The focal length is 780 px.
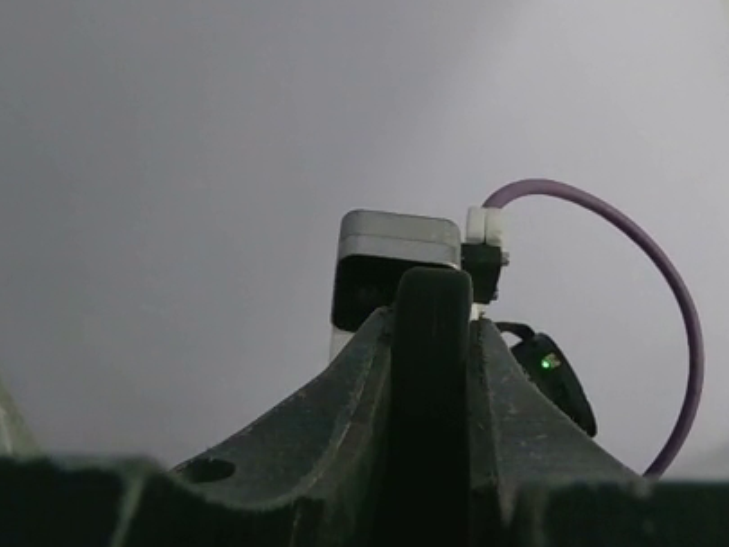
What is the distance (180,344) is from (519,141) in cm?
41.1

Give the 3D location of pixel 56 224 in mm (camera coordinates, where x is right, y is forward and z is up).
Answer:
(-289, 784, 48)

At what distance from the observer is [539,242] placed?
86.3 cm

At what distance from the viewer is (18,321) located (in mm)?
790

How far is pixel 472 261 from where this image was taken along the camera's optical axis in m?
0.268

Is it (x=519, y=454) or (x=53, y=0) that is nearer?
(x=519, y=454)

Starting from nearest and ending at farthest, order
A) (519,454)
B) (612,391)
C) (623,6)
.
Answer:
(519,454), (623,6), (612,391)

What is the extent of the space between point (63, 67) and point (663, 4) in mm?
646

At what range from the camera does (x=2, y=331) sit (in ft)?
2.590

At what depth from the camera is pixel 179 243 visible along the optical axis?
31.37 inches

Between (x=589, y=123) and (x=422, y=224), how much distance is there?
65.0 cm

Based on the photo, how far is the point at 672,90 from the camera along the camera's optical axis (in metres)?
0.870

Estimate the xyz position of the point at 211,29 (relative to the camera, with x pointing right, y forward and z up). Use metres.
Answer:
(-0.147, 0.777, 0.240)

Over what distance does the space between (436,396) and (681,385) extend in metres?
0.904

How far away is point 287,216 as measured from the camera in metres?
0.805

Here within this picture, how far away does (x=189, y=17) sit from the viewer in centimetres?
77.4

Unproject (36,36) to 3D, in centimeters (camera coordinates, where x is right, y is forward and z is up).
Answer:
(-30.4, 76.4, 22.4)

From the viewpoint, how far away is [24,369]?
2.609ft

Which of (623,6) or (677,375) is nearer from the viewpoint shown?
(623,6)

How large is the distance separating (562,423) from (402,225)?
179mm

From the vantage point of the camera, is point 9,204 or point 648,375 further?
point 648,375

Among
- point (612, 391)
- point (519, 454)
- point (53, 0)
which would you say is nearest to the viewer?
point (519, 454)

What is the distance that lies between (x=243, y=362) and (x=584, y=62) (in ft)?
1.612
